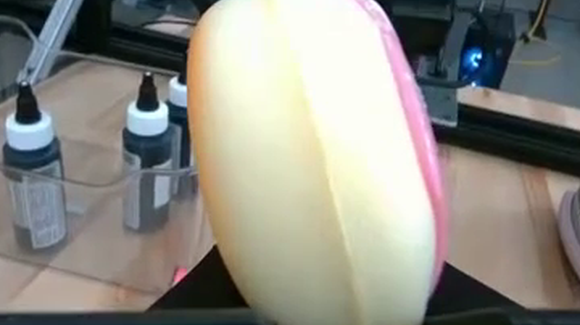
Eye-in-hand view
Let me know the depth of the pink-iced donut near (316, 135). 67 millimeters
Along the optical axis, what's the offset from the spot at (410, 250) to the spot at (545, 65)? 2984 millimeters
Say the depth of the spot at (437, 246). 71 millimeters
Tell me if the spot at (21, 44) is nearer to the camera than 1100 millimeters. Reply YES or NO. YES
Please verify whether the lens is less than 100 millimeters from the spot at (434, 258). Reply YES or NO. YES
How much distance separates the camera from the spot at (256, 78)? 71 millimeters
For this image, determine the depth of the spot at (218, 140). 71 millimeters
